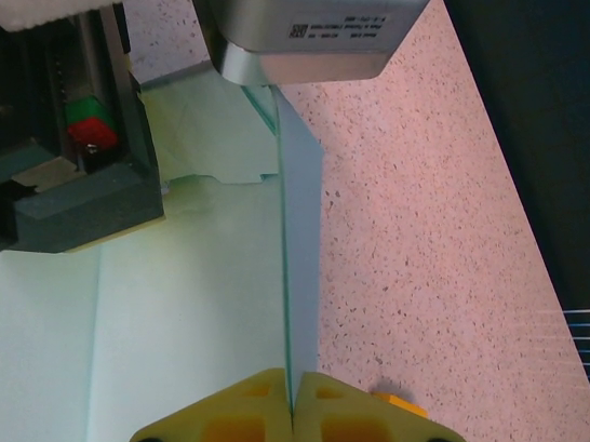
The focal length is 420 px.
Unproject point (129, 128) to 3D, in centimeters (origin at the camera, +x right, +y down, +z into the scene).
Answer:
(-3.1, -1.7, 7.8)

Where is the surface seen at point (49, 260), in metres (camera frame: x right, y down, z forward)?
(-0.094, 0.015, 0.159)

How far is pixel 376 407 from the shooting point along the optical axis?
7.1cm

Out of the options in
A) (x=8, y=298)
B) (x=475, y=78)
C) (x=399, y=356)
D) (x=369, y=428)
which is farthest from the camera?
(x=475, y=78)

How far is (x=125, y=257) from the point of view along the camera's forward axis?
178 millimetres

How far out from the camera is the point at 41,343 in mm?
153

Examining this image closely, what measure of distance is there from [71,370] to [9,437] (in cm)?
2.8

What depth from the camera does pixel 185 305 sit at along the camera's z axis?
0.592 ft

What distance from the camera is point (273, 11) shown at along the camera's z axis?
75 mm

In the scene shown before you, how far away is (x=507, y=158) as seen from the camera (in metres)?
0.47

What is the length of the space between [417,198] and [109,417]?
254 millimetres

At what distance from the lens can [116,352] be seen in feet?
0.55

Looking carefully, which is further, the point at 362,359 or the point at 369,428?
the point at 362,359

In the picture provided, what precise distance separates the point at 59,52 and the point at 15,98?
0.02 m

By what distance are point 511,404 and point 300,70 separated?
1.250 feet

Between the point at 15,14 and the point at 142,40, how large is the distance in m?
0.16

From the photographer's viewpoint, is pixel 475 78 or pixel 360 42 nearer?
pixel 360 42

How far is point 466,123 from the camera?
40.2 centimetres

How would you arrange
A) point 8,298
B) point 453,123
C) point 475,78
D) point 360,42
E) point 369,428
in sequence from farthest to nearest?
point 475,78 → point 453,123 → point 8,298 → point 360,42 → point 369,428

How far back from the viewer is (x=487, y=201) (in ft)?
1.32

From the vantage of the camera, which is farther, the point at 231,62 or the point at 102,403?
the point at 102,403

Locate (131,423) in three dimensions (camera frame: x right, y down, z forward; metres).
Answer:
(-0.065, 0.081, 0.164)

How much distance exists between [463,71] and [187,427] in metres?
0.43
